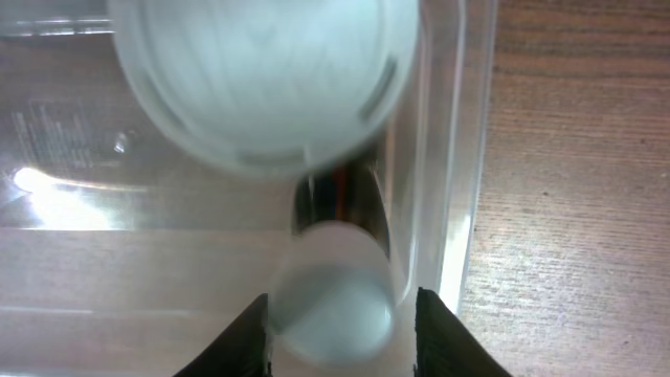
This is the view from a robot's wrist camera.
Q: Please report the left/right offset of the container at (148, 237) from the gripper.
A: 0.116 m left
Q: Quick check: fingertips to the container, along the approach axis, how far?
A: 0.107 m
